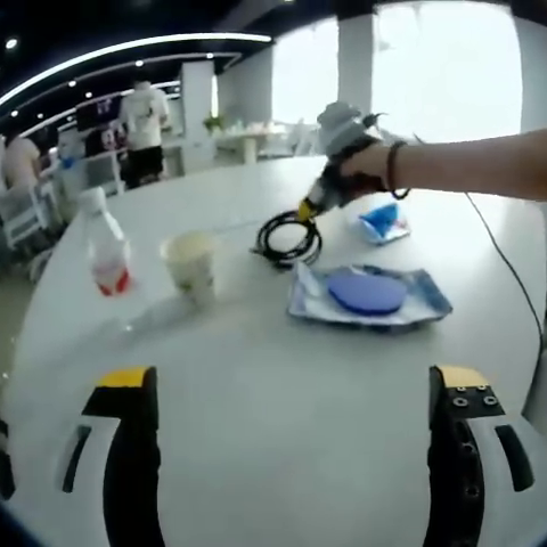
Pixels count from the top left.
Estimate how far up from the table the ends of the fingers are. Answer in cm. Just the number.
9.9
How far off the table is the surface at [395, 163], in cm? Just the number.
17.0
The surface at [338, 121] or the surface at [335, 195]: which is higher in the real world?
surface at [338, 121]
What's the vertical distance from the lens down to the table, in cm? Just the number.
21.2
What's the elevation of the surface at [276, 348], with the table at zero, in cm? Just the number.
0.0
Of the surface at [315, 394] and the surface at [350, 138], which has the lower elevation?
surface at [315, 394]
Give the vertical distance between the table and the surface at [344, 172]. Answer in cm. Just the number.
14.5
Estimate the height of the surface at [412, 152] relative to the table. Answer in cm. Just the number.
18.8
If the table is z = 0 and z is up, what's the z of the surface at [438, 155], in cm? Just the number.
19.3
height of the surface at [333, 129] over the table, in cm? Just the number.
19.9
